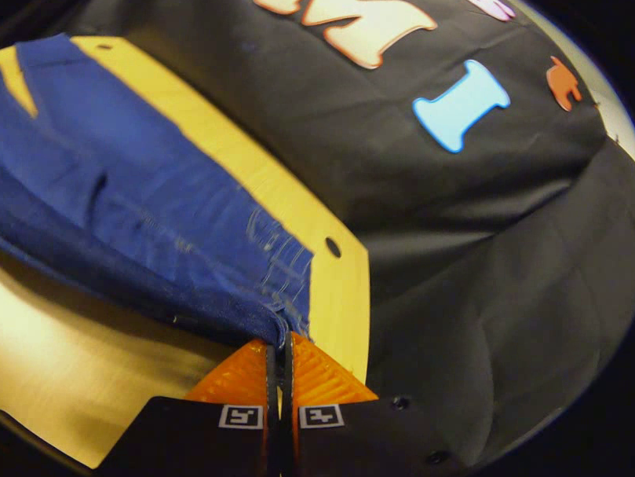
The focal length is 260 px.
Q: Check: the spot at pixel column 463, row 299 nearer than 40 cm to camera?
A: Nope
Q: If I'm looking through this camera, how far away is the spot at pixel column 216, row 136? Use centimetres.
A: In this image, the depth of the spot at pixel column 216, row 136 is roughly 42.9 cm.
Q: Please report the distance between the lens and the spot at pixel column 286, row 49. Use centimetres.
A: Seen from the camera, the spot at pixel column 286, row 49 lies at a depth of 40.0 cm.
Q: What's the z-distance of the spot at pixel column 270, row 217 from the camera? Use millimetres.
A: The spot at pixel column 270, row 217 lies at roughly 407 mm from the camera.
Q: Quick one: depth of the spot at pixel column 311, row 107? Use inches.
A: In camera coordinates, the spot at pixel column 311, row 107 has a depth of 19.2 in.
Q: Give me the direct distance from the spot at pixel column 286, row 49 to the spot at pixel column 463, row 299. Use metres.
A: The spot at pixel column 463, row 299 lies at a distance from the spot at pixel column 286, row 49 of about 0.918 m.
